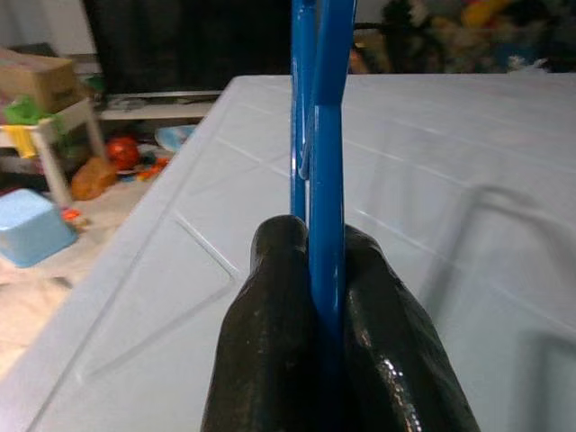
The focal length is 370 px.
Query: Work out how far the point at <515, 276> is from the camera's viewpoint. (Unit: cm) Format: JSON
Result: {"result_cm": 22.9}
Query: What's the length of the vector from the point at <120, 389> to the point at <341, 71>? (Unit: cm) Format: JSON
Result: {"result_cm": 16.6}
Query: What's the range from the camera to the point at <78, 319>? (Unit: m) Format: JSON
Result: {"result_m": 0.201}
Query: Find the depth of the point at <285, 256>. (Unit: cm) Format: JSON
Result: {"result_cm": 7.2}
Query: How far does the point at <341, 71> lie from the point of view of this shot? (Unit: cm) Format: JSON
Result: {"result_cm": 7.4}
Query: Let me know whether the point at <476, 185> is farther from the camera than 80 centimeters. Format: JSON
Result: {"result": false}
